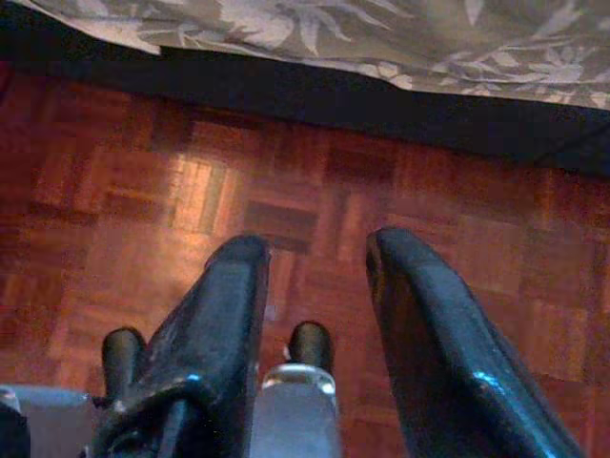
Input: How far into the scene is the reddish parquet floor @ x=144, y=191, counting from the camera? A rough figure will do. Answer in a sentence.
Output: The distance between the camera and the reddish parquet floor @ x=144, y=191 comes out to 677 millimetres.
Input: Depth estimate for the spot at pixel x=590, y=221, please. A rough figure will do. Answer in a sentence.
Output: The spot at pixel x=590, y=221 appears at a camera distance of 704 millimetres.
Input: The spot at pixel x=28, y=203 is how far from the camera? A rough figure will do. Answer in a sentence.
Output: The scene depth at the spot at pixel x=28, y=203 is 672 millimetres.
Input: Camera distance of the spot at pixel x=416, y=260? A rough figure will do. Answer in a sentence.
Output: From the lens, the spot at pixel x=416, y=260 is about 76 millimetres away.
